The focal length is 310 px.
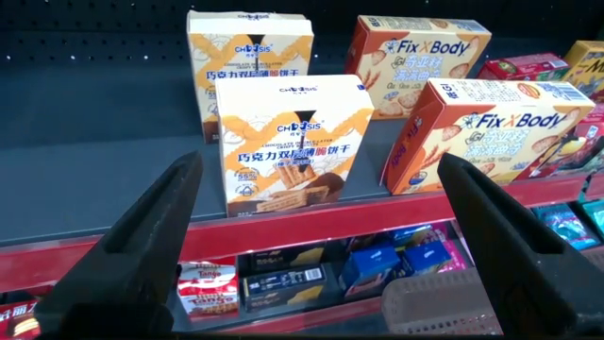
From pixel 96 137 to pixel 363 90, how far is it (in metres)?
0.319

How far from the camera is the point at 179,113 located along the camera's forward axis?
1.346ft

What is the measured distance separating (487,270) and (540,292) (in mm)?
21

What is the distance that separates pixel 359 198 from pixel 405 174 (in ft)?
0.197

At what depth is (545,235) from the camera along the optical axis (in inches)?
3.09

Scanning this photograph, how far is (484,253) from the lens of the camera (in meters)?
0.090

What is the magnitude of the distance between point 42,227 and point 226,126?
22.0 centimetres

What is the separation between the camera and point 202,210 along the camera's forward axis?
317 mm

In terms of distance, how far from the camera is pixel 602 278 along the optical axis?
6.8 centimetres

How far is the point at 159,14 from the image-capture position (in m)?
0.419

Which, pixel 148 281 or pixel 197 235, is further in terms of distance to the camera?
pixel 197 235

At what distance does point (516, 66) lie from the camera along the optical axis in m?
0.437

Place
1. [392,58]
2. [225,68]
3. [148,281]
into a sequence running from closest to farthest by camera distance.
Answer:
[148,281]
[225,68]
[392,58]

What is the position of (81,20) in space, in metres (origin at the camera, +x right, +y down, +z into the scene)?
(-0.291, -0.197, 0.403)

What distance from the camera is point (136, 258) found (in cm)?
7.0

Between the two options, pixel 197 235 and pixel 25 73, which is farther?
pixel 25 73

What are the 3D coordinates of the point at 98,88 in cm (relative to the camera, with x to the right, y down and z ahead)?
(-28.0, -11.2, 42.1)

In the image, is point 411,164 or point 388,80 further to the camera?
point 388,80

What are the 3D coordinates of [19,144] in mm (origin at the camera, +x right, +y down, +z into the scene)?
(-319, -29, 345)

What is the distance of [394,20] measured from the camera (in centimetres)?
36.9

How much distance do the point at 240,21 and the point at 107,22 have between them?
0.796 feet

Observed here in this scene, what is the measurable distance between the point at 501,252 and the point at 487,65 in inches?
17.69

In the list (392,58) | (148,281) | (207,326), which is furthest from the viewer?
(207,326)
